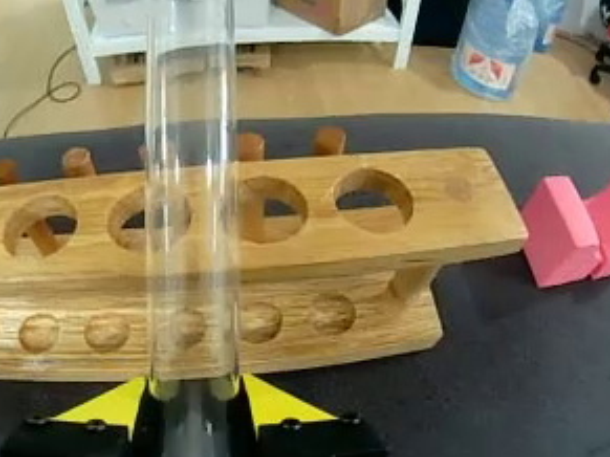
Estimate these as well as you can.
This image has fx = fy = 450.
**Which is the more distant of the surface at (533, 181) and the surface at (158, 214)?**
the surface at (533, 181)

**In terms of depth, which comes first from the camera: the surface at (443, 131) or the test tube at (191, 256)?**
the test tube at (191, 256)

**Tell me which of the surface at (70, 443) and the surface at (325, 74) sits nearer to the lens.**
the surface at (70, 443)

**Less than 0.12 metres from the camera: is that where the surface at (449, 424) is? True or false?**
false

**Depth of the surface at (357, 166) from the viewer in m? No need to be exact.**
about 0.12 metres

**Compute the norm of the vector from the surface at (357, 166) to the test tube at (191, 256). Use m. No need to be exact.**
about 0.05 metres

